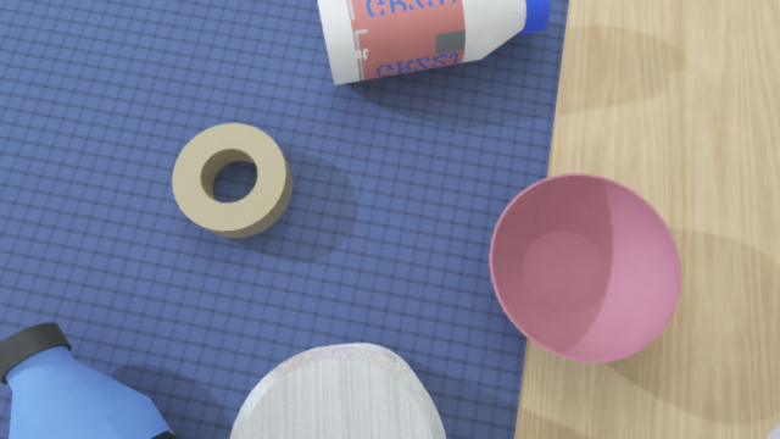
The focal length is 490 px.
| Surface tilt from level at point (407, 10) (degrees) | 15 |
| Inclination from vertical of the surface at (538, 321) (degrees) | 48 |
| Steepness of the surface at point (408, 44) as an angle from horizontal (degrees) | 55 |
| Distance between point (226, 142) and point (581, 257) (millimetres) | 210 |
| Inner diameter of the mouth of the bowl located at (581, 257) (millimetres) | 92 |
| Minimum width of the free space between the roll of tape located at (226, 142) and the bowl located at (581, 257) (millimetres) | 116 |
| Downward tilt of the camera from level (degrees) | 76 |
